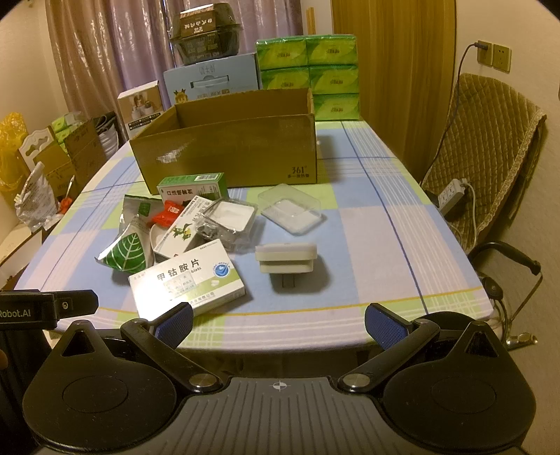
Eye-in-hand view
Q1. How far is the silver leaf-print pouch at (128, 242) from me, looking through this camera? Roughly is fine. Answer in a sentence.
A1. The silver leaf-print pouch at (128, 242) has a depth from the camera of 322 mm.

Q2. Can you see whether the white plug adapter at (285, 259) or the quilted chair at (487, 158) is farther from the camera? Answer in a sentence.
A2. Given the white plug adapter at (285, 259) and the quilted chair at (487, 158), the farther one from the lens is the quilted chair.

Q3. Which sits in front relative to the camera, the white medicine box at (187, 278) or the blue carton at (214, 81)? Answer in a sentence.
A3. Between the white medicine box at (187, 278) and the blue carton at (214, 81), the one more in the foreground is the white medicine box.

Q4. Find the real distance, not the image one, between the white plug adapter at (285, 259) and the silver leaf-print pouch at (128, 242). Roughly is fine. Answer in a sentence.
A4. The direct distance between the white plug adapter at (285, 259) and the silver leaf-print pouch at (128, 242) works out to 226 mm.

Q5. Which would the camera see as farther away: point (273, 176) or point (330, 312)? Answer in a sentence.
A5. Checking point (273, 176) against point (330, 312), the farther from the camera turns out to be point (273, 176).

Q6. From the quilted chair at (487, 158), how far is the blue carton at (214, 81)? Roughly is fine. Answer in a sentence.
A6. A straight line from the quilted chair at (487, 158) to the blue carton at (214, 81) would be 853 mm long.

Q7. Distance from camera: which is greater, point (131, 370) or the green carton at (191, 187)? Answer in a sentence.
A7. Of point (131, 370) and the green carton at (191, 187), the one farther from the camera is the green carton at (191, 187).

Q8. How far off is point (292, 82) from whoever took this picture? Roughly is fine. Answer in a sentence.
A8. The camera depth at point (292, 82) is 609 mm.

